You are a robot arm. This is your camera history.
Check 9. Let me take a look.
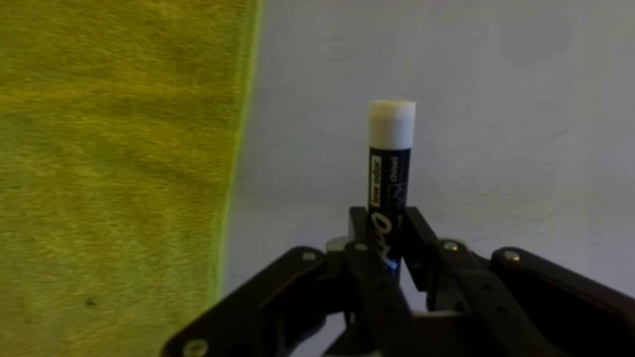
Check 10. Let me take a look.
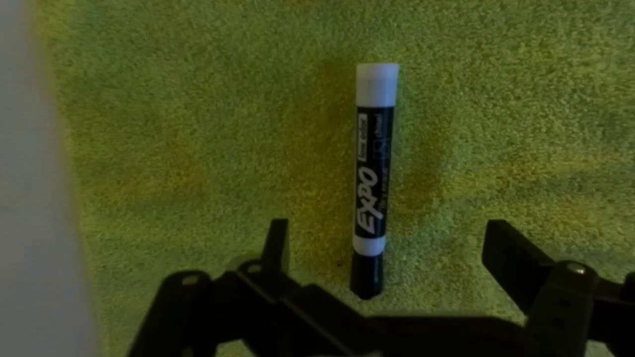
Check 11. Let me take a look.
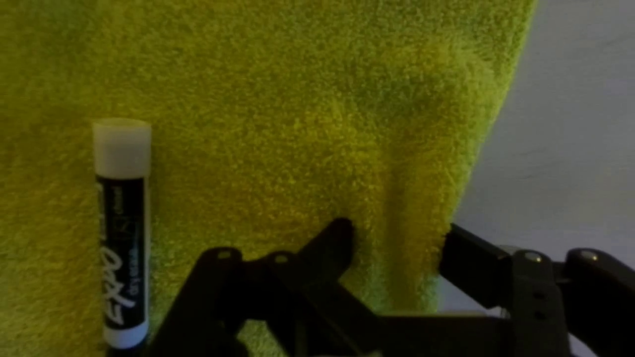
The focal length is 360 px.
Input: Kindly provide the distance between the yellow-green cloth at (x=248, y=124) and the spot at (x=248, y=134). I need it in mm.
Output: Around 4 mm.
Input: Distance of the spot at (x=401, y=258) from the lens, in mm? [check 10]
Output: 204 mm or so.
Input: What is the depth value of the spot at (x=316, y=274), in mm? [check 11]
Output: Estimated at 112 mm.
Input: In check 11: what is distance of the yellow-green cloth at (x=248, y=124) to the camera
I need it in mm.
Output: Around 143 mm.
